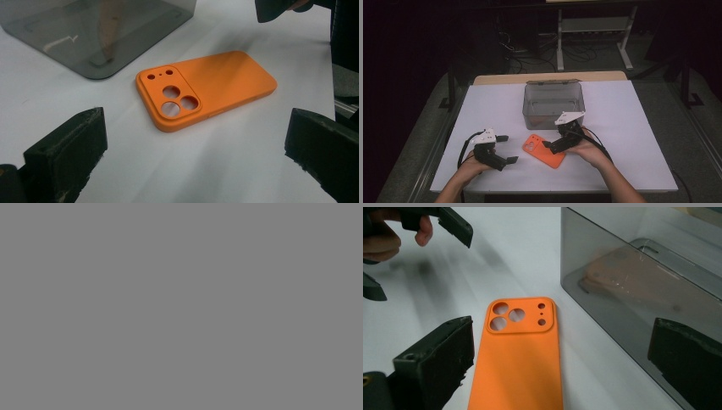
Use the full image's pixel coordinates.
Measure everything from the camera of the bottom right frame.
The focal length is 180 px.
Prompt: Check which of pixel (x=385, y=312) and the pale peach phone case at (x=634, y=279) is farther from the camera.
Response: pixel (x=385, y=312)

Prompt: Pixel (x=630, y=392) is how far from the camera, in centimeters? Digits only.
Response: 15.3

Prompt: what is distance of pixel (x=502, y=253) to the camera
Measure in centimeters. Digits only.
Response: 27.1

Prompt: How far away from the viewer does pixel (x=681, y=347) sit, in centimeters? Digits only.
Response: 6.9

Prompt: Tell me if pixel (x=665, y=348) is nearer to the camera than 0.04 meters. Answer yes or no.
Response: no

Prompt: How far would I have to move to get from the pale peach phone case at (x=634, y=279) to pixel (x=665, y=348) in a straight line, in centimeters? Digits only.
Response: 5.6

